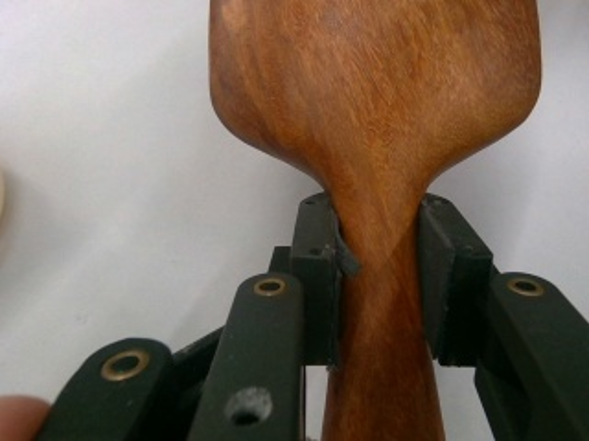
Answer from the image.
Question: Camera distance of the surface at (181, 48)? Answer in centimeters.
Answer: 23.0

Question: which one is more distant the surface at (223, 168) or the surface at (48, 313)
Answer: surface at (223, 168)

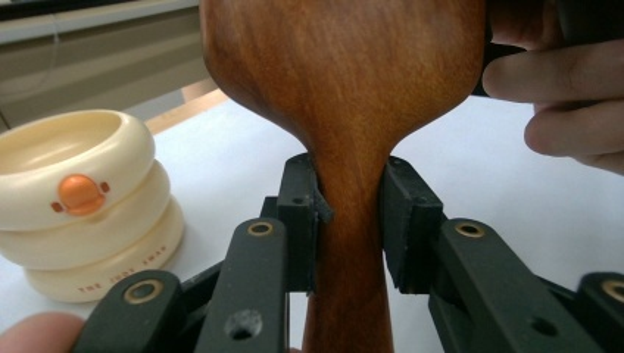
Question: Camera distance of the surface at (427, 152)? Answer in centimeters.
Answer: 32.6

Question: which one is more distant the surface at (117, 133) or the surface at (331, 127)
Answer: surface at (117, 133)

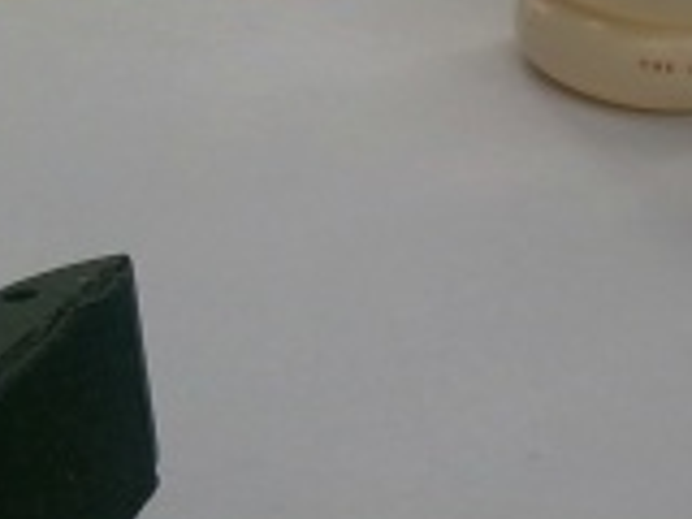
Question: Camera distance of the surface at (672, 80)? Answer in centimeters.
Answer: 32.1

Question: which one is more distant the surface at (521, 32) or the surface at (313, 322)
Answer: surface at (521, 32)

